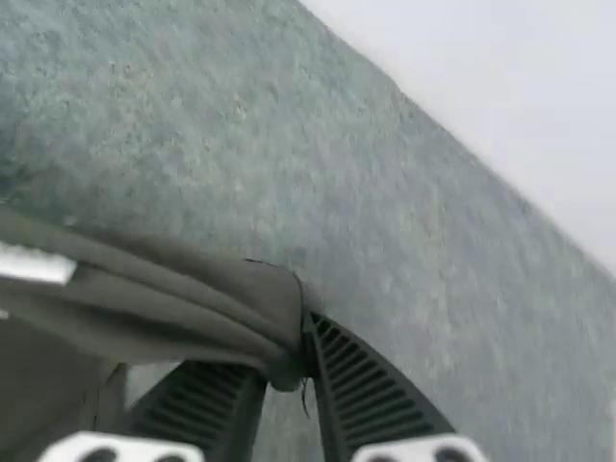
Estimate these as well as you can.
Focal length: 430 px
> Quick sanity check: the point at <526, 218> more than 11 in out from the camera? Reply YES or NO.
YES
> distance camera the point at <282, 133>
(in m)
0.318 m
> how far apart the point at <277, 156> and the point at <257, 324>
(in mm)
211 mm
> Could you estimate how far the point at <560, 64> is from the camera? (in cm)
35.3 cm
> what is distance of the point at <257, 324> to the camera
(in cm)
11.7 cm
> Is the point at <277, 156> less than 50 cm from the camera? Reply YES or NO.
YES
